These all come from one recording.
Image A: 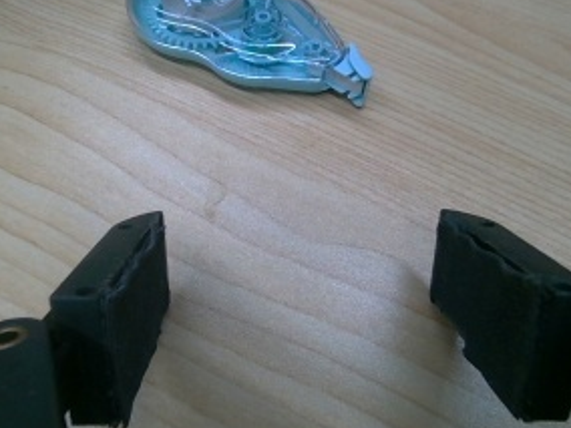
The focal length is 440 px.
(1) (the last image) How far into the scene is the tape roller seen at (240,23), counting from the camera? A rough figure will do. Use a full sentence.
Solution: Measured from the camera, the tape roller seen at (240,23) is 141 mm away.
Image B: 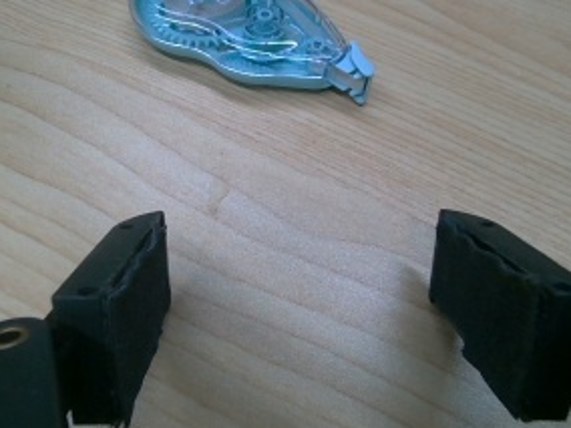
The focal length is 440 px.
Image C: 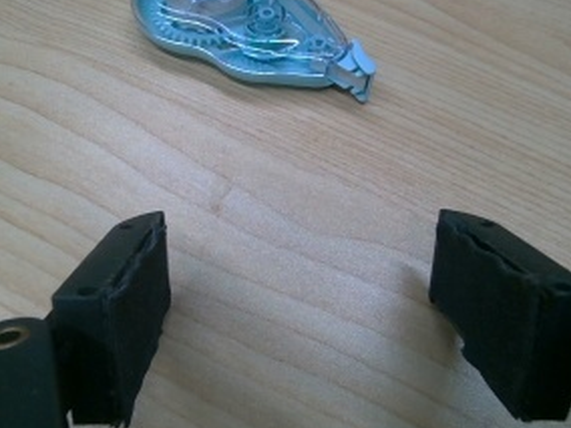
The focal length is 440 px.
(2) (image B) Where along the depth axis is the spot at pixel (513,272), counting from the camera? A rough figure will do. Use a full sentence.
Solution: The camera sees the spot at pixel (513,272) at a depth of 70 mm.
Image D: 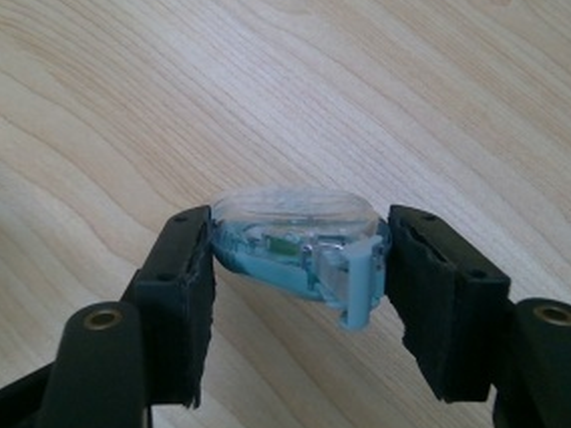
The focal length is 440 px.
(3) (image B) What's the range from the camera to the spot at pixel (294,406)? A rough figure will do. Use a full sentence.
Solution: From the lens, the spot at pixel (294,406) is about 95 mm away.
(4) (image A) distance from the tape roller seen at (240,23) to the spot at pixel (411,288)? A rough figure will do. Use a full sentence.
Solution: The real-world distance between the tape roller seen at (240,23) and the spot at pixel (411,288) is approximately 98 mm.
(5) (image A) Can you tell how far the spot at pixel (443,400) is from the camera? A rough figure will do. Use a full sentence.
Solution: The z-distance from the camera to the spot at pixel (443,400) is 97 mm.
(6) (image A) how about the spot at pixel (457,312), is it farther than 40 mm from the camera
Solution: Yes.
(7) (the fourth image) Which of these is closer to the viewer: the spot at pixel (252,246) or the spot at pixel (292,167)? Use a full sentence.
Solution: In the comparison between the spot at pixel (252,246) and the spot at pixel (292,167), the closer to the camera is the spot at pixel (252,246).
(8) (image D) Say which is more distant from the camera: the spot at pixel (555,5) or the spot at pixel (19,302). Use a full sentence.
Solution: Of the spot at pixel (555,5) and the spot at pixel (19,302), the one farther from the camera is the spot at pixel (555,5).
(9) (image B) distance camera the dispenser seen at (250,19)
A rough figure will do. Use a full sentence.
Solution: Measured from the camera, the dispenser seen at (250,19) is 141 mm away.
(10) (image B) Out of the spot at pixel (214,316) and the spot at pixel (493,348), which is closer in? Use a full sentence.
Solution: Between the spot at pixel (214,316) and the spot at pixel (493,348), the one that comes first in depth is the spot at pixel (493,348).
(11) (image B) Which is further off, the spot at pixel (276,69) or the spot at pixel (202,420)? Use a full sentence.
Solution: Between the spot at pixel (276,69) and the spot at pixel (202,420), the one lying at greater depth is the spot at pixel (276,69).
